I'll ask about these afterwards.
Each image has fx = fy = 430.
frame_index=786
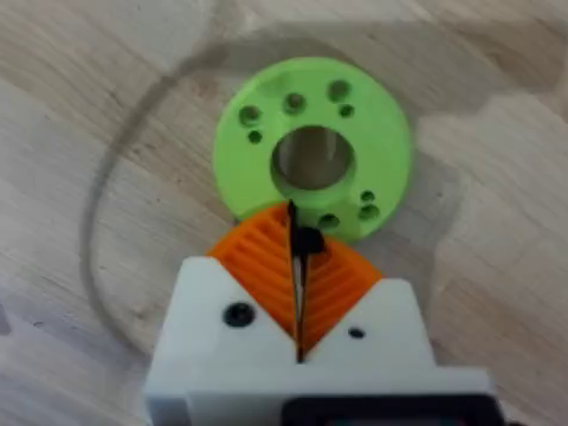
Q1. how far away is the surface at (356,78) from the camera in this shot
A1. The surface at (356,78) sits 17.5 cm from the camera.

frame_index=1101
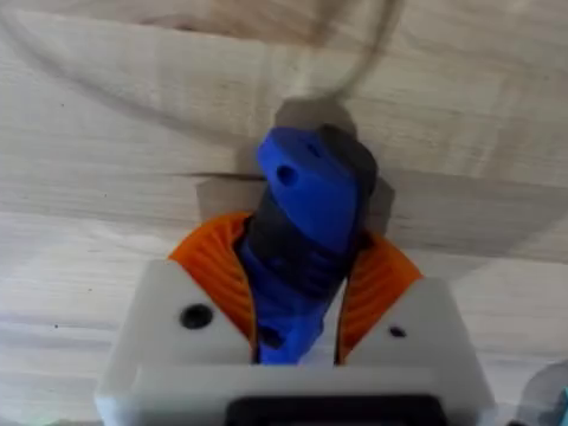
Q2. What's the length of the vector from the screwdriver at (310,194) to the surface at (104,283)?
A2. Taking depth into account, the screwdriver at (310,194) and the surface at (104,283) are 13.3 cm apart.

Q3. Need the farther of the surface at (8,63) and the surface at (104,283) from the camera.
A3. Of the surface at (8,63) and the surface at (104,283), the more distant from the viewpoint is the surface at (104,283).

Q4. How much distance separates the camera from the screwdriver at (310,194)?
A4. The camera sees the screwdriver at (310,194) at a depth of 16.4 cm.

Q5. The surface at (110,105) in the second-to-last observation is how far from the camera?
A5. The distance from the camera to the surface at (110,105) in the second-to-last observation is 20.5 cm.

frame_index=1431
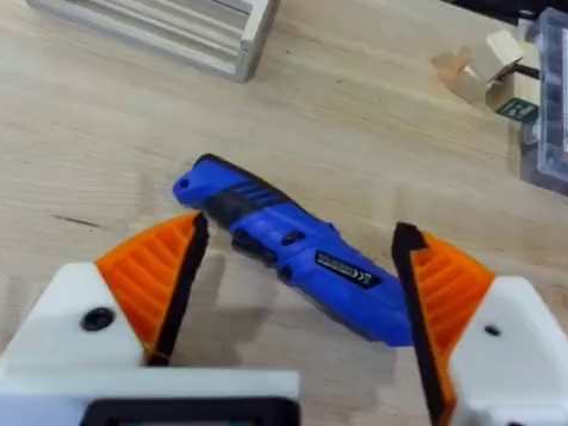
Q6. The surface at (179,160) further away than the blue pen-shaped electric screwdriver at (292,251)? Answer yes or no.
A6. yes

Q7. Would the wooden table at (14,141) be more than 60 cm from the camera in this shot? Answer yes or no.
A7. no

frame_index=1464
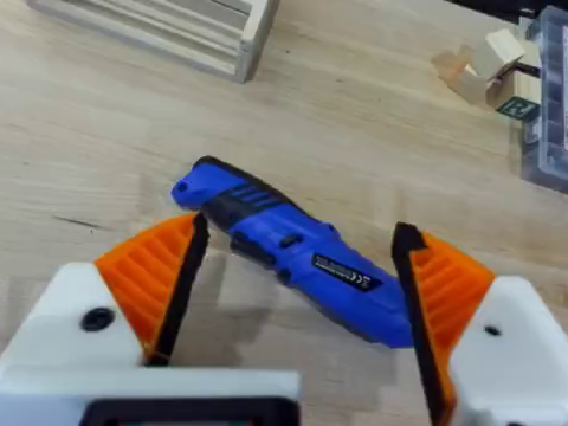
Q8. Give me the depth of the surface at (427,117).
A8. Judging by eye, the surface at (427,117) is 40.3 cm from the camera.

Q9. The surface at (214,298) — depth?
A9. From the viewpoint of this photo, the surface at (214,298) is 31.2 cm away.

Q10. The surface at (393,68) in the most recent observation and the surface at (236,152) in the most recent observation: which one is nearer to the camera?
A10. When the surface at (393,68) in the most recent observation and the surface at (236,152) in the most recent observation are compared by distance to the camera, the closer is the surface at (236,152) in the most recent observation.

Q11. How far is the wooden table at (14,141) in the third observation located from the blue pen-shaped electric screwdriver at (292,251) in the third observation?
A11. distance from the wooden table at (14,141) in the third observation to the blue pen-shaped electric screwdriver at (292,251) in the third observation is roughly 21.5 cm

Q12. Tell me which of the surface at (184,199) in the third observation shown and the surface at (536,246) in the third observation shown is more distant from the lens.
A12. Seen from the camera, of the surface at (184,199) in the third observation shown and the surface at (536,246) in the third observation shown the further one is the surface at (536,246) in the third observation shown.

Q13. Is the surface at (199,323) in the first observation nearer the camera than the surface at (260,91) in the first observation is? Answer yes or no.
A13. yes

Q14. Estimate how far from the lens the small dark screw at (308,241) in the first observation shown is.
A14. The distance from the camera to the small dark screw at (308,241) in the first observation shown is 17.8 cm.

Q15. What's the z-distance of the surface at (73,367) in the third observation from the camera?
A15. The surface at (73,367) in the third observation lies at roughly 13.2 cm from the camera.

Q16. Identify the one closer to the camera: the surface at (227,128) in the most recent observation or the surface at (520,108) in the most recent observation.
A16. Of the surface at (227,128) in the most recent observation and the surface at (520,108) in the most recent observation, the camera is closer to the surface at (227,128) in the most recent observation.

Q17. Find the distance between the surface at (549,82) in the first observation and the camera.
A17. The surface at (549,82) in the first observation is at a depth of 19.9 cm.

